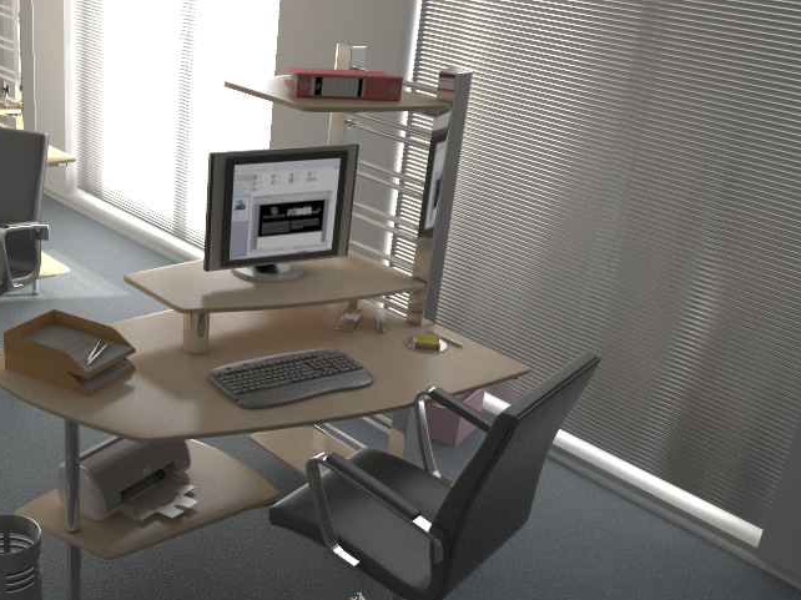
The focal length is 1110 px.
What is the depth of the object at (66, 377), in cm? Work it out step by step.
Edges: (5, 365), (134, 369)
True size ≈ 38.0 cm
Size in pixels = √((134 - 5)² + (369 - 365)²) = 129 px
Depth = focal length × true size / size in pixels = 1110 × 38.0 / 129 = 327.0 cm
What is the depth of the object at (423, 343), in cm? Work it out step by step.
Edges: (405, 341), (446, 343)
True size ≈ 13.2 cm
Size in pixels = √((446 - 405)² + (343 - 341)²) = 41 px
Depth = focal length × true size / size in pixels = 1110 × 13.2 / 41 = 357.4 cm
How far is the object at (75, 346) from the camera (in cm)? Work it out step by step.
Edges: (10, 328), (123, 358)
True size ≈ 34.0 cm
Size in pixels = √((123 - 10)² + (358 - 328)²) = 117 px
Depth = focal length × true size / size in pixels = 1110 × 34.0 / 117 = 322.6 cm
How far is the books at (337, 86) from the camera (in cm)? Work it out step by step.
Edges: (285, 81), (402, 86)
True size ≈ 36.2 cm
Size in pixels = √((402 - 285)² + (86 - 81)²) = 117 px
Depth = focal length × true size / size in pixels = 1110 × 36.2 / 117 = 343.4 cm
